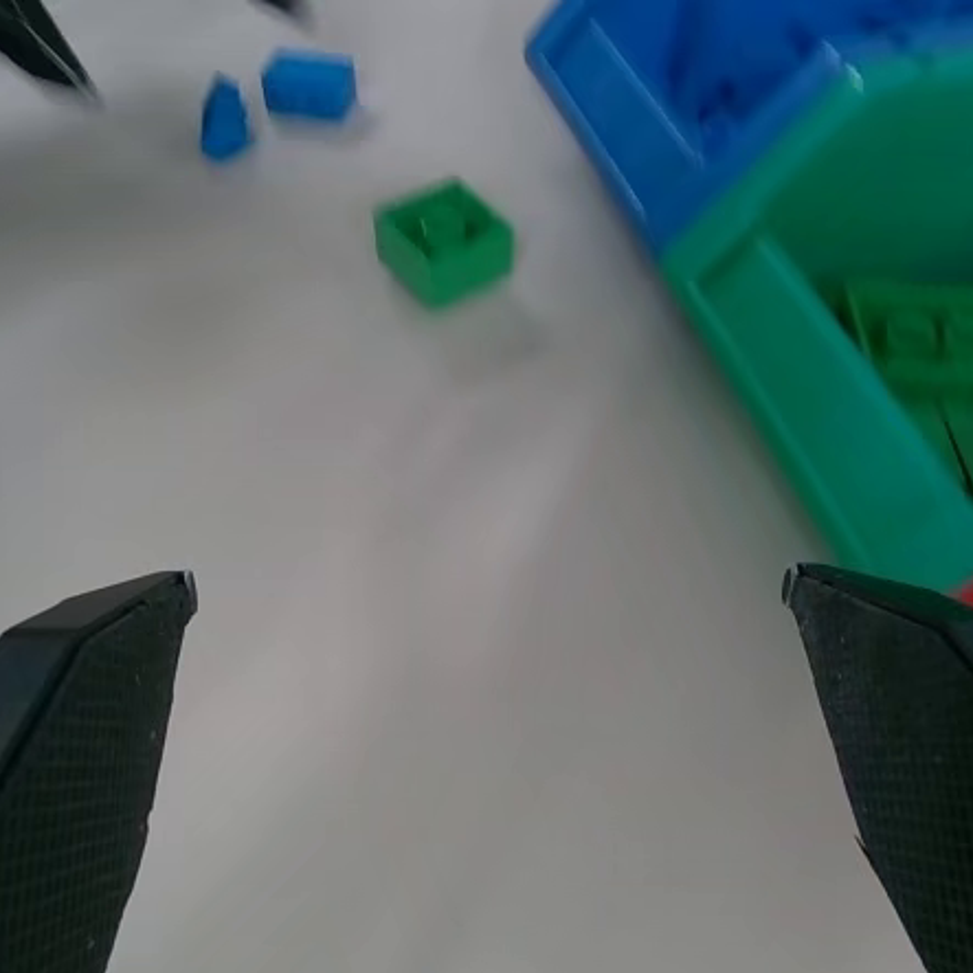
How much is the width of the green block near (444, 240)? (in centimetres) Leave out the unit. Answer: 3.8
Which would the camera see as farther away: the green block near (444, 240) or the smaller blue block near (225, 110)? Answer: smaller blue block
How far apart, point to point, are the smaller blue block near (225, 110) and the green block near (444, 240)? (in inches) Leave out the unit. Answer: 4.2
